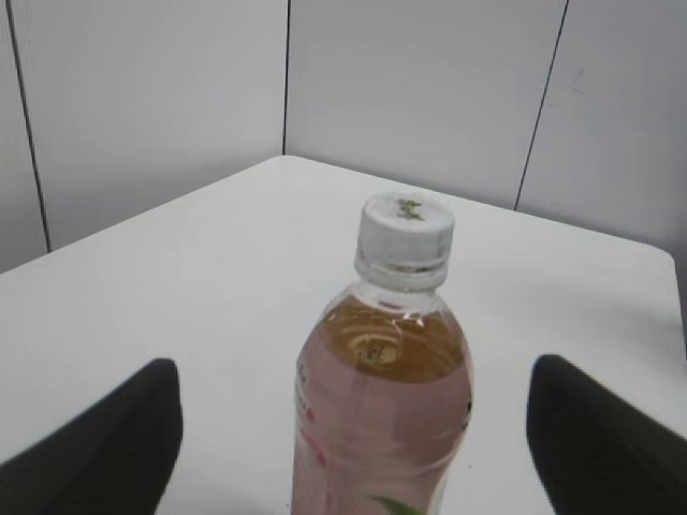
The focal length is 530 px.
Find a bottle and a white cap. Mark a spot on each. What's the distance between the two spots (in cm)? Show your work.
Bottle: pixel (384, 369), depth ≈ 15.7 cm
White cap: pixel (406, 230), depth ≈ 15.1 cm
Gap across the image ≈ 4.2 cm
Depth gap = 15.7 - 15.1 = 0.6 cm
Distance = √(gap across the image² + depth gap²) = √(4.2² + 0.6²) = 4.2 cm
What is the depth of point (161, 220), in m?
0.63
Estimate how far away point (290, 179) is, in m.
0.79
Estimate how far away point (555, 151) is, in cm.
70.2
